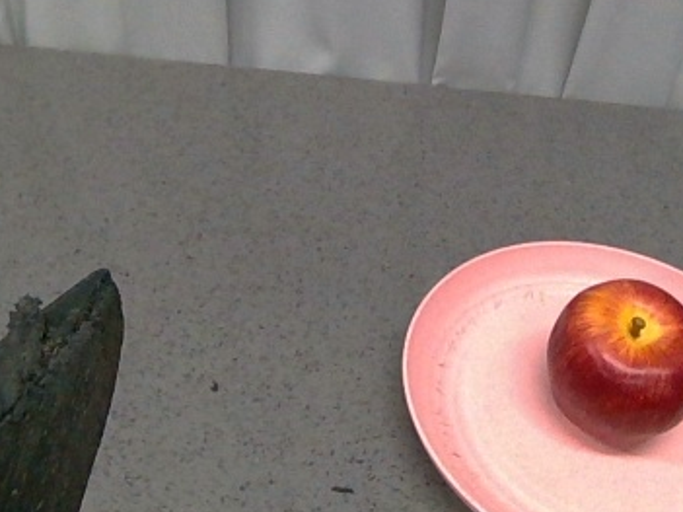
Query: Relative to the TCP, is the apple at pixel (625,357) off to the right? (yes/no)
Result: Yes.
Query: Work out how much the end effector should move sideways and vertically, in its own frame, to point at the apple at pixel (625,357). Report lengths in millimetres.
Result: It's 118mm right and 209mm down in the gripper's frame.
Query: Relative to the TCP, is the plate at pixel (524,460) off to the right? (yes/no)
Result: Yes.
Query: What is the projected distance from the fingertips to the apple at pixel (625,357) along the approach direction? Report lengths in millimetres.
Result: 203mm more.
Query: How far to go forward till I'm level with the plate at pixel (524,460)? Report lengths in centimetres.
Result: Something like 19.1cm.
